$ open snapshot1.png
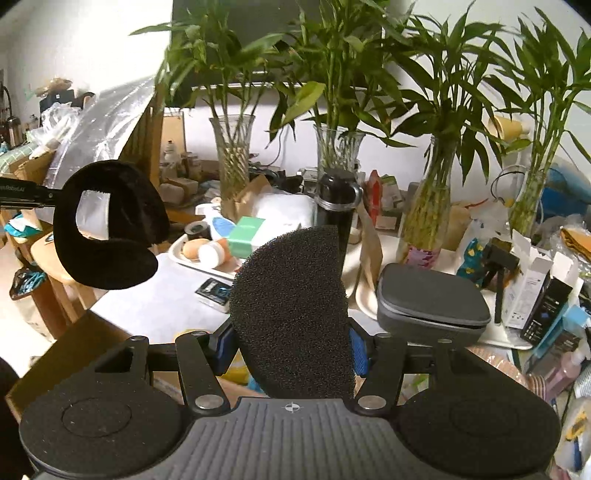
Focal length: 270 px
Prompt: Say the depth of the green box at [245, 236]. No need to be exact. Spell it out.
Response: Fifty-five centimetres

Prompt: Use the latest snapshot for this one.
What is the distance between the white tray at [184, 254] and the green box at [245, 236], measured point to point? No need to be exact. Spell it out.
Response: Sixteen centimetres

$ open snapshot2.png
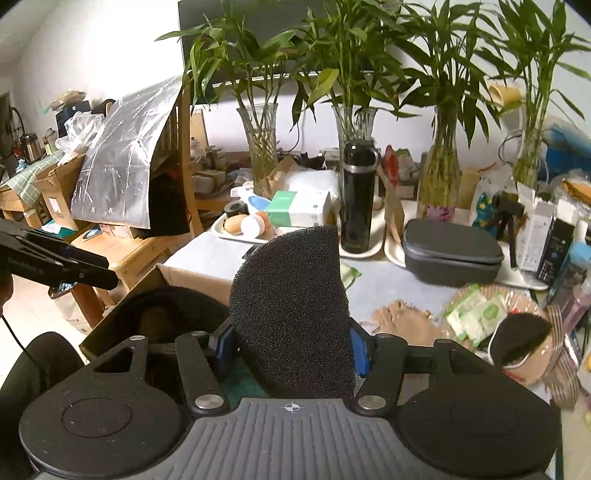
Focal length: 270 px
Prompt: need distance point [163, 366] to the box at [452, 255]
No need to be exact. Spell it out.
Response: Forty-nine centimetres

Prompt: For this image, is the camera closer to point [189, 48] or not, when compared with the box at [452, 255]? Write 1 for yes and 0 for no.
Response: 0

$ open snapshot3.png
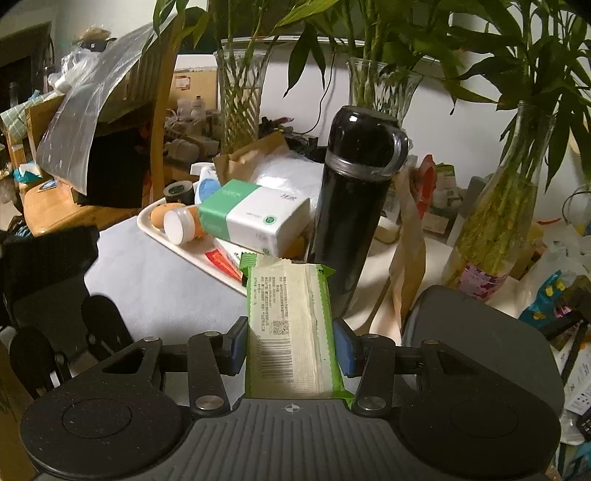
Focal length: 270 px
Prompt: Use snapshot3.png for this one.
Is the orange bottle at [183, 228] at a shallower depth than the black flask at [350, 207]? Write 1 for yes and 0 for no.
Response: 0

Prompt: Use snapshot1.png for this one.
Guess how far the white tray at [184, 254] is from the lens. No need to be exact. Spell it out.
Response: Fifty-nine centimetres

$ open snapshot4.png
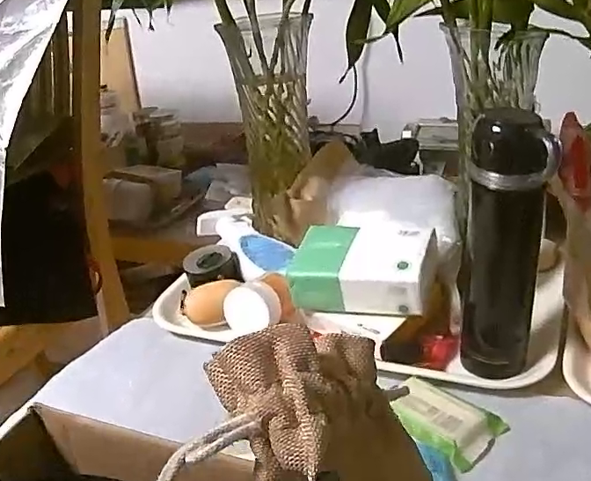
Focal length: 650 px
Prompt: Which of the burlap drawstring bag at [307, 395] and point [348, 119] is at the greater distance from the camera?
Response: Point [348, 119]

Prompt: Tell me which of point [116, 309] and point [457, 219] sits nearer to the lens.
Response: Point [457, 219]

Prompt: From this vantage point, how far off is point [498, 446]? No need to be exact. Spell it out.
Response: Fifty-one centimetres

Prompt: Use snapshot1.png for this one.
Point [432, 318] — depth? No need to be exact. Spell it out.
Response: Thirty-nine centimetres

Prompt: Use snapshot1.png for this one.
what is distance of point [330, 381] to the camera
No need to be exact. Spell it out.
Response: Ten centimetres

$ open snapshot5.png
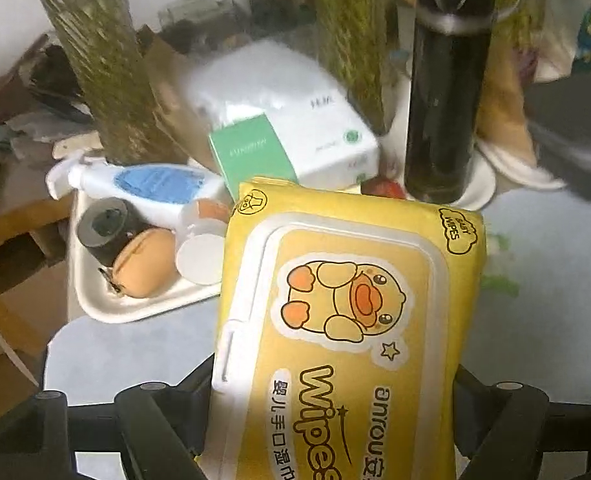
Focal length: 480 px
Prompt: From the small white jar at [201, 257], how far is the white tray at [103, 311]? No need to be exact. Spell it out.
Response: Eleven centimetres

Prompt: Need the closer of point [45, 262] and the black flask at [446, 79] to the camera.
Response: The black flask at [446, 79]

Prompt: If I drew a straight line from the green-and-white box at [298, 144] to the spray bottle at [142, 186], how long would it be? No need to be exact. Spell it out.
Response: Seventeen centimetres

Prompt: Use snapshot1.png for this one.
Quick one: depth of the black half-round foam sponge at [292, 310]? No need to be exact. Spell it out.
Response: Ten centimetres

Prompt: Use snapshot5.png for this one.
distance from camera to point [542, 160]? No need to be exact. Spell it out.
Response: Forty-five centimetres

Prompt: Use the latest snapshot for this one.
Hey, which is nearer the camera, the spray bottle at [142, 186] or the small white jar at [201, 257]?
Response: The small white jar

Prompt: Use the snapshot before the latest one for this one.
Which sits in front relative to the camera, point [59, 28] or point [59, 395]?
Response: Point [59, 395]

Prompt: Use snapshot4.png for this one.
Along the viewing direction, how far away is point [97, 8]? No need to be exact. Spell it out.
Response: Ninety centimetres

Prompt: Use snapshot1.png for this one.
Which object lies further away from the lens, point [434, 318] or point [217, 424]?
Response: Point [434, 318]

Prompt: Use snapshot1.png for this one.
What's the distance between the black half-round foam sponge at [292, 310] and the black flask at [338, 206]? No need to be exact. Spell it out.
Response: Thirty-four centimetres

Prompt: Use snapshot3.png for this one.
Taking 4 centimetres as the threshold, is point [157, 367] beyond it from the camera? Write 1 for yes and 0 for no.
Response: 1

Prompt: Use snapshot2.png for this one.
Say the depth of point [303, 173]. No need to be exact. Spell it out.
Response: Seventy-seven centimetres

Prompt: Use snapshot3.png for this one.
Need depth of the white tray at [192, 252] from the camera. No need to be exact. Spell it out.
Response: Forty-one centimetres

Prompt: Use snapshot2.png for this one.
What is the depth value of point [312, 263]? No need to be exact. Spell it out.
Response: Eleven centimetres

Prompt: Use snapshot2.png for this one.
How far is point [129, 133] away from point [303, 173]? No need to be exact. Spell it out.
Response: Sixty-one centimetres

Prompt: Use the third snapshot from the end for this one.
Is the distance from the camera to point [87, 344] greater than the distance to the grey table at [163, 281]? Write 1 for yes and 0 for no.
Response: 0

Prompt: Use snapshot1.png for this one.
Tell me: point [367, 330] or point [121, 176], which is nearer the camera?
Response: Point [121, 176]

